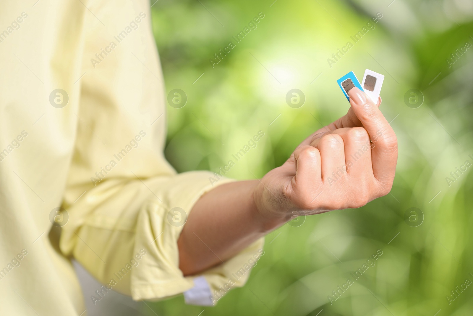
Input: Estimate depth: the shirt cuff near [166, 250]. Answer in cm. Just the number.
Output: 37.8
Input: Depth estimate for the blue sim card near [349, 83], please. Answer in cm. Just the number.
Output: 30.2
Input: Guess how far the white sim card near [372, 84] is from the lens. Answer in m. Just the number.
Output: 0.304
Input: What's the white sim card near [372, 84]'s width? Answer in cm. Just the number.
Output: 1.5
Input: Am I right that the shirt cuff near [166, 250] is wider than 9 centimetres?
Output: yep
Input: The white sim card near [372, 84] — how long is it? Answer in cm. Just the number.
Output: 2.4
